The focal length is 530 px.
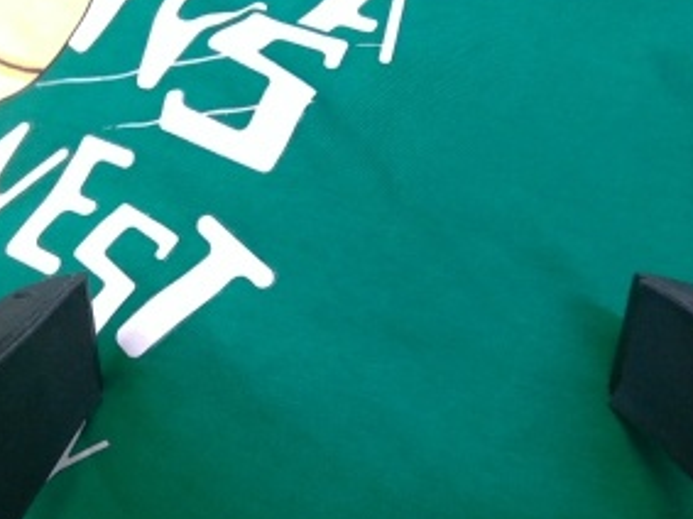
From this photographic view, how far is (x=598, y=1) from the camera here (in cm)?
15.7

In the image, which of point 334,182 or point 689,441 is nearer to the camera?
point 689,441

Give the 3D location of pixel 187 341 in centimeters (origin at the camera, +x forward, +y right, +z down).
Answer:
(11.2, -3.4, 1.8)

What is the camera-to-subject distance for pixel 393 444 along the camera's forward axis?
107 mm

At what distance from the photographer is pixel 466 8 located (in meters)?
0.154

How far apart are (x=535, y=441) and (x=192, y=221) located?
3.47 inches

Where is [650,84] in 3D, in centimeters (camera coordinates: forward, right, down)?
(14.7, 8.1, -4.7)

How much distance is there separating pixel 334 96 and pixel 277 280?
0.173 ft

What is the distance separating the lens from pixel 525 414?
111 millimetres

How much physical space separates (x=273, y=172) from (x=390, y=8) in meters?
0.063

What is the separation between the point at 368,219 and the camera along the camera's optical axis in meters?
0.127

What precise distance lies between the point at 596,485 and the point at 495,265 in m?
0.048

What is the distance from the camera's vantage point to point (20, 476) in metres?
0.066

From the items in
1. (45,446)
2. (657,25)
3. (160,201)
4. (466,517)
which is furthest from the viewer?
(657,25)

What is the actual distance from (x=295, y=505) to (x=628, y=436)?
6.0cm

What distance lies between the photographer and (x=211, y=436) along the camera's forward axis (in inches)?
4.13

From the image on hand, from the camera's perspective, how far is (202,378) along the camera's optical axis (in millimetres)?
105

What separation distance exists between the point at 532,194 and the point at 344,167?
4.6 centimetres

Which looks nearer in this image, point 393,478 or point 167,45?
point 393,478

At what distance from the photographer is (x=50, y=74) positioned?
139 mm

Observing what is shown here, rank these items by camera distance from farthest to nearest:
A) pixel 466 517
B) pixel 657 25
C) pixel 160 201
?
pixel 657 25, pixel 160 201, pixel 466 517

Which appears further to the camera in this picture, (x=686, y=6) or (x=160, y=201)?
(x=686, y=6)

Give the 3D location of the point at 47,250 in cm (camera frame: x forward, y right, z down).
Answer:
(11.0, -6.5, -0.2)
